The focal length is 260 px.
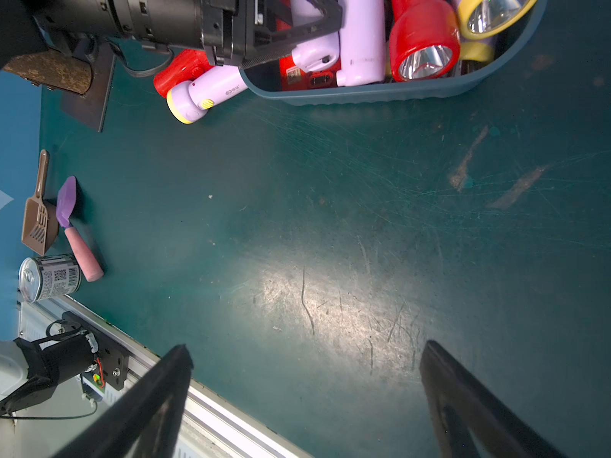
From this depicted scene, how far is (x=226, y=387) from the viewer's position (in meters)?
0.37

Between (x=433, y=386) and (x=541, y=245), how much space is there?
0.21 m

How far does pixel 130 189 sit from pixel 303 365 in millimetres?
381

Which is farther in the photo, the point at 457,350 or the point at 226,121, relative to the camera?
the point at 226,121

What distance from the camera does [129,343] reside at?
17.32 inches

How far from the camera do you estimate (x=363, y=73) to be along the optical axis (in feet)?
0.68

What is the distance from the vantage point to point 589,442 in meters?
0.23

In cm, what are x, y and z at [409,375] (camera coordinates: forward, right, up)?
(27.5, 10.7, -14.1)

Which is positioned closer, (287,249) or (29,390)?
(287,249)

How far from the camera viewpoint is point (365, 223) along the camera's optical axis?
0.923ft

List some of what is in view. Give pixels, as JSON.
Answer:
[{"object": "yellow head ring", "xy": [173, 108]}]

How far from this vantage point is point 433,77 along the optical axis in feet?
0.64

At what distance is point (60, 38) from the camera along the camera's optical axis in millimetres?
184

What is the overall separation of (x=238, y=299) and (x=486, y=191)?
30.5 centimetres

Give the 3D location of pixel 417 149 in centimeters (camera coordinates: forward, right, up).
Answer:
(25.8, 11.1, 7.5)

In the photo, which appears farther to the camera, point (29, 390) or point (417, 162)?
point (29, 390)

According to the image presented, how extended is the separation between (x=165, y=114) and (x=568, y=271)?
50.3 centimetres

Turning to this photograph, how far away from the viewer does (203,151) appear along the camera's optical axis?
359 mm
